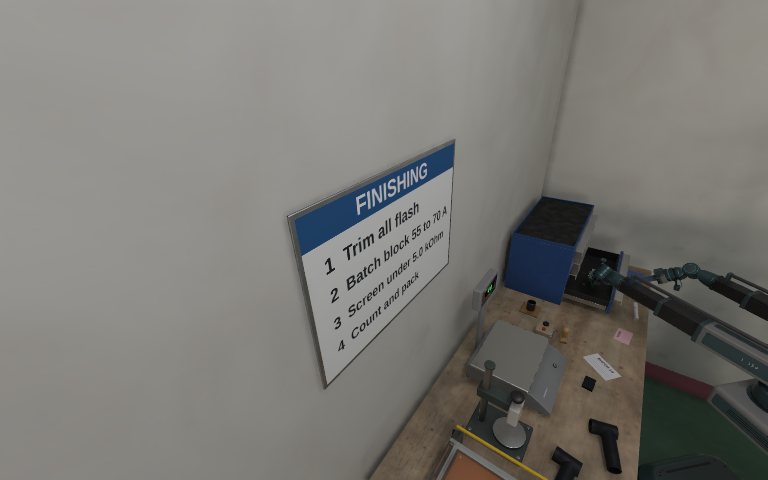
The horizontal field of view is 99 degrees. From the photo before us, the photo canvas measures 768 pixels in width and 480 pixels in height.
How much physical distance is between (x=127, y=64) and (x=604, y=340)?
6.179 ft

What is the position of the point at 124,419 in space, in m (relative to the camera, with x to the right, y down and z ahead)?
(-0.330, 0.229, 0.419)

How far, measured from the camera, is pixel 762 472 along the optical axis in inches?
71.64

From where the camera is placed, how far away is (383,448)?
3.763ft

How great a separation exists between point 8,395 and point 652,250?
2.652 metres

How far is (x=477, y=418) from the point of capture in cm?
121.7

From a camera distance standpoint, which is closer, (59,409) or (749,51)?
(59,409)

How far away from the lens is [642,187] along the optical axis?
1.927 metres

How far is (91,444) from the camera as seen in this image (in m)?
0.395

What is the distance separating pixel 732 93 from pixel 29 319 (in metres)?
2.485

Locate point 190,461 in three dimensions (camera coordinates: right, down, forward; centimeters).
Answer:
(-30.3, 34.7, 51.5)

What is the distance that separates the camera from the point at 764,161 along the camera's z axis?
5.237 ft

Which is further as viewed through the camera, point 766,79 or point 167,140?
point 766,79

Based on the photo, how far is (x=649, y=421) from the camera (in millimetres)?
2094

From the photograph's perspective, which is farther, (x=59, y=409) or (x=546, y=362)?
(x=546, y=362)

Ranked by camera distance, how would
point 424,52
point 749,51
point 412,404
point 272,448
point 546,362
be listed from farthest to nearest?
point 749,51
point 546,362
point 412,404
point 424,52
point 272,448

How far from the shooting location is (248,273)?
1.682 feet

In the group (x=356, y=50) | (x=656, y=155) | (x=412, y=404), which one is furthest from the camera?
(x=656, y=155)

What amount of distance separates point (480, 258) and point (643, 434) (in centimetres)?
169.1

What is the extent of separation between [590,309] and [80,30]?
204.6 centimetres

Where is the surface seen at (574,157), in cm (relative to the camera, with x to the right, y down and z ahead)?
(120.0, -52.0, 207.1)

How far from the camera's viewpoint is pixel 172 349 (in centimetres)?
44.6

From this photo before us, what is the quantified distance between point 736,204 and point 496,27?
1.722 metres
